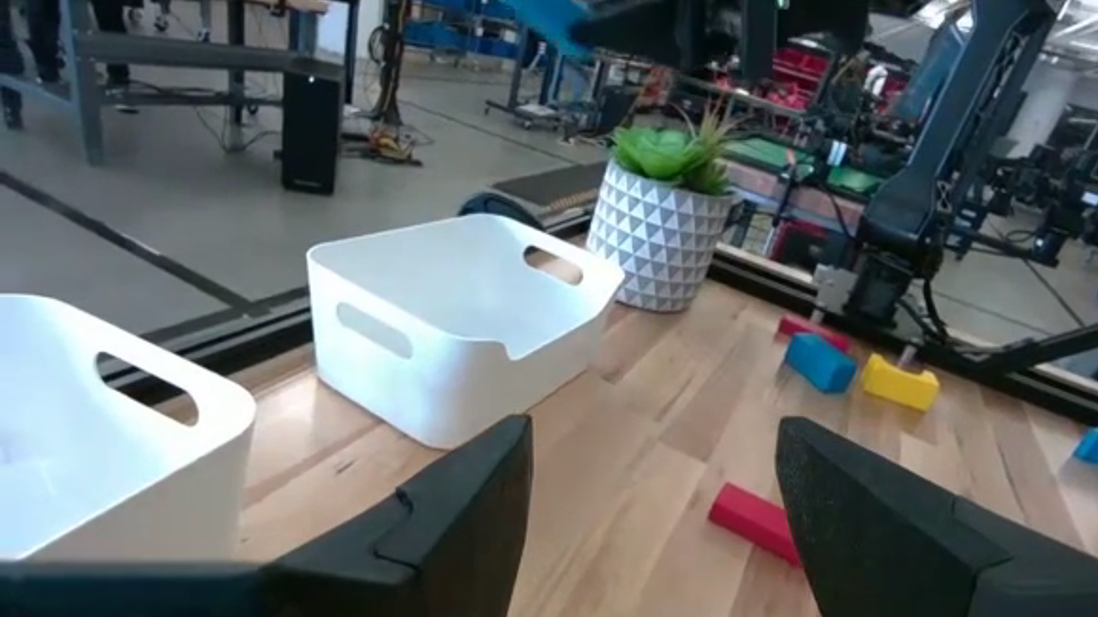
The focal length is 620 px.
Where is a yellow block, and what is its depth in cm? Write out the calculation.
Position in the image: (905, 388)
Edges: (864, 371), (937, 394)
Apparent size = √((937 - 864)² + (394 - 371)²) = 77 px
Real size ≈ 6.8 cm
Depth = focal length × real size / apparent size = 620 × 6.8 / 77 = 54.8 cm
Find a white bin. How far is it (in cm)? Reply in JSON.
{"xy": [99, 515], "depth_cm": 17.7}
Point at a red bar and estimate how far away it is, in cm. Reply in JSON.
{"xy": [743, 513], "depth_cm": 35.8}
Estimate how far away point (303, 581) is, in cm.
3.7
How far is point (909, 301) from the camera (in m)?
0.707
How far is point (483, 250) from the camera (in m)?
0.506
